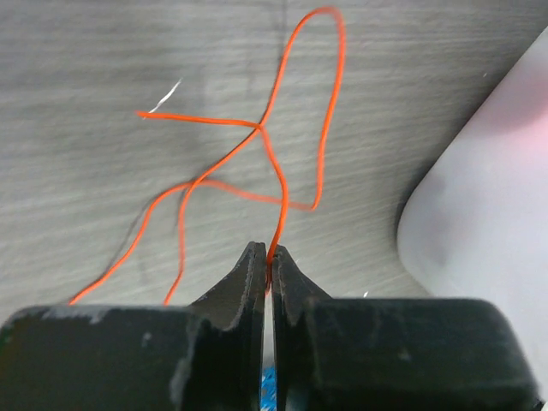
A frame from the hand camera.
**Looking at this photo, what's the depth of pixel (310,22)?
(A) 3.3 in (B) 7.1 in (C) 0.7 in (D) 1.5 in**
B

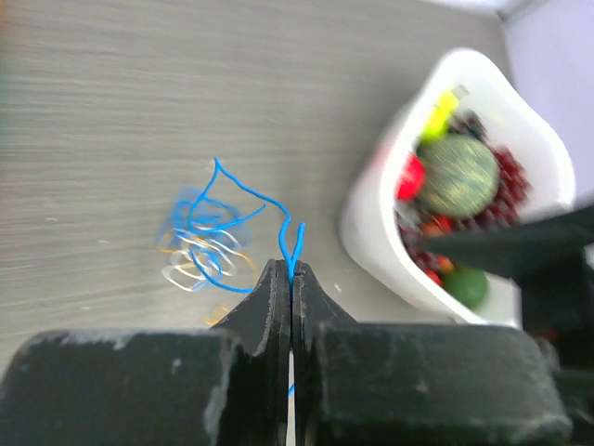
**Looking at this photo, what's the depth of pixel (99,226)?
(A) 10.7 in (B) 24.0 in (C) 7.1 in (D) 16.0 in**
D

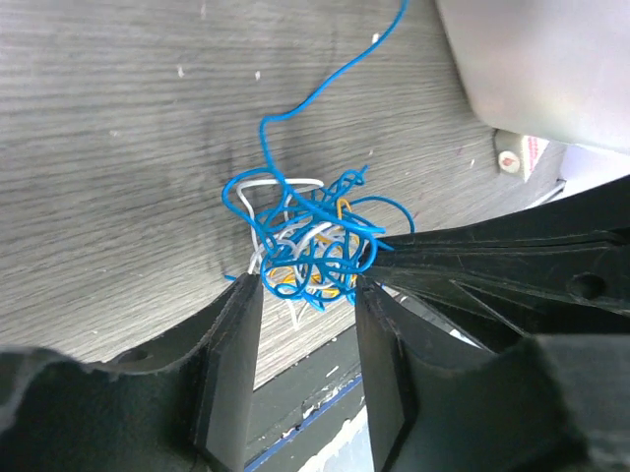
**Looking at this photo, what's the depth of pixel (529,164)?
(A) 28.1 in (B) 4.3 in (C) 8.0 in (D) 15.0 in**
D

